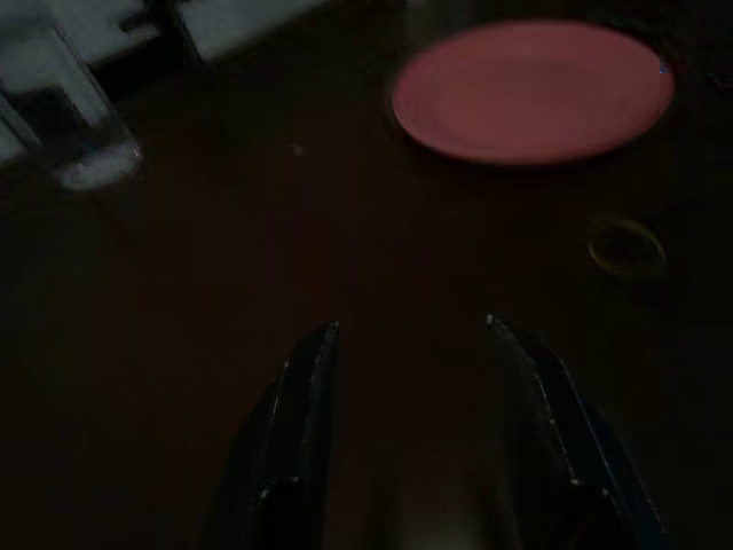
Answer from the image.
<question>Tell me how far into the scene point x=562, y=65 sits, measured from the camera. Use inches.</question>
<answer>16.0 inches.</answer>
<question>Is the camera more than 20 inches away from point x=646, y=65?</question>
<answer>No.</answer>
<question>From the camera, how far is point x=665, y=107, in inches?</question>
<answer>13.1 inches.</answer>
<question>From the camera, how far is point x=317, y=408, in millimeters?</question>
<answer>78 millimeters.</answer>
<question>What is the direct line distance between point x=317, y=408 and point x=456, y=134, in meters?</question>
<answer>0.332 meters.</answer>
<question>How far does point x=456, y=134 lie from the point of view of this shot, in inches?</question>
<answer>14.6 inches.</answer>
